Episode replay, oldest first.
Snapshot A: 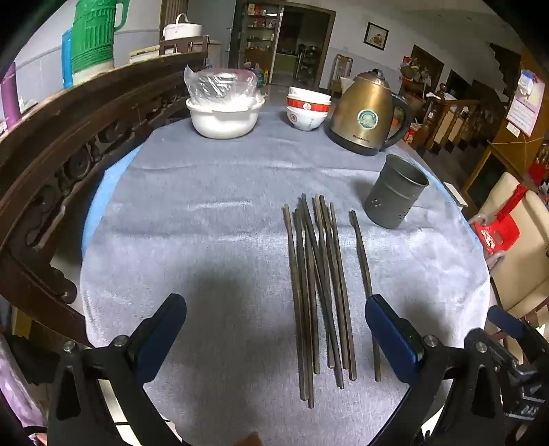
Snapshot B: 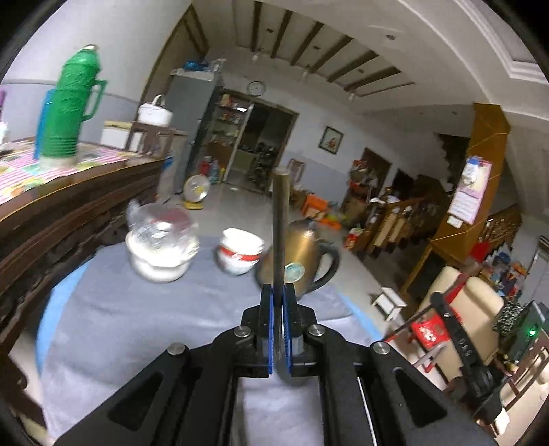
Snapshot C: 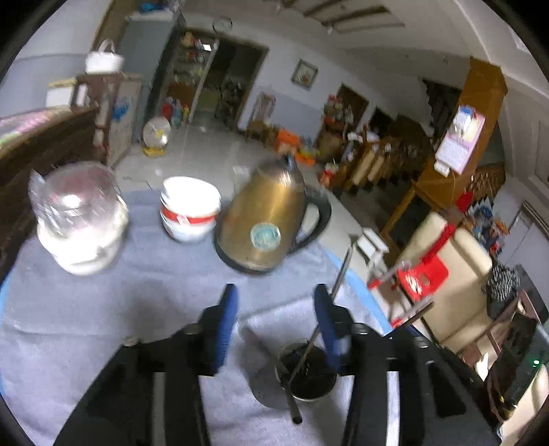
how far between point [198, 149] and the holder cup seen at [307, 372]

Approximately 2934 mm

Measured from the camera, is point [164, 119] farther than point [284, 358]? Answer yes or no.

Yes

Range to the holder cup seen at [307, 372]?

Approximately 226 mm

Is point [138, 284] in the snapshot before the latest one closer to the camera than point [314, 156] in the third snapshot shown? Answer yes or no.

Yes

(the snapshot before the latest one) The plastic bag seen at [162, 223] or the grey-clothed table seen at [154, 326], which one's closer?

The grey-clothed table

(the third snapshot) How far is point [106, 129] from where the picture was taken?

Approximately 858 mm

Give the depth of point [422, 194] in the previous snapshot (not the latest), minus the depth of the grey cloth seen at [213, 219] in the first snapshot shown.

4392 mm

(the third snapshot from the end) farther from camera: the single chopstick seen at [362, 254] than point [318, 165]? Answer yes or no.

No

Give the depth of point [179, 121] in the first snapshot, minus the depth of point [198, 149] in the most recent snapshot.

-2109 mm

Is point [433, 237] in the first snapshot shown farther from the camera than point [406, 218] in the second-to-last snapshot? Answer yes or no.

No

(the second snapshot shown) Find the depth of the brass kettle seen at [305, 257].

Approximately 539 mm

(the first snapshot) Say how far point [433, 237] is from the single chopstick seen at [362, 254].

Approximately 197 mm

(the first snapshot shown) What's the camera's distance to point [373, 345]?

Approximately 197 mm

